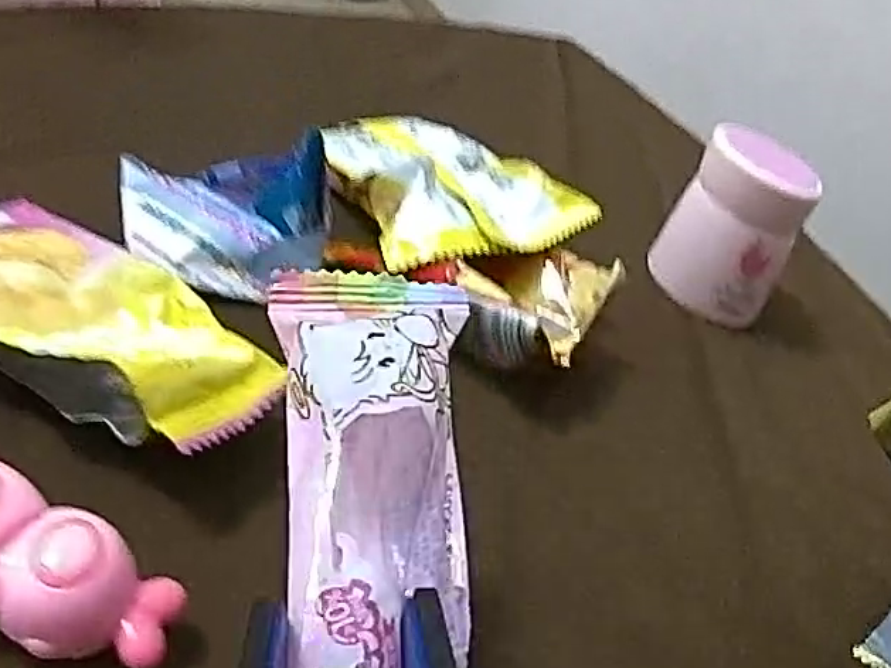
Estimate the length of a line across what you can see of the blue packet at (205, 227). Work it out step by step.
True span ≈ 6.2 cm
Edges: (125, 239), (327, 210)
Apparent span = √((327 − 125)² + (239 − 210)²) = 204 px
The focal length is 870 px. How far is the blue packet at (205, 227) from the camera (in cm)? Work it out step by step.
Depth = focal length × true span / apparent span = 870 × 6.2 / 204 = 26.4 cm
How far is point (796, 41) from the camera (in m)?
0.808
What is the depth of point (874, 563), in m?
0.245
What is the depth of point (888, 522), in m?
0.261
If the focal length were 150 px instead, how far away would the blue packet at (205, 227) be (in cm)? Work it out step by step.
Depth = focal length × true span / apparent span = 150 × 6.2 / 204 = 4.6 cm
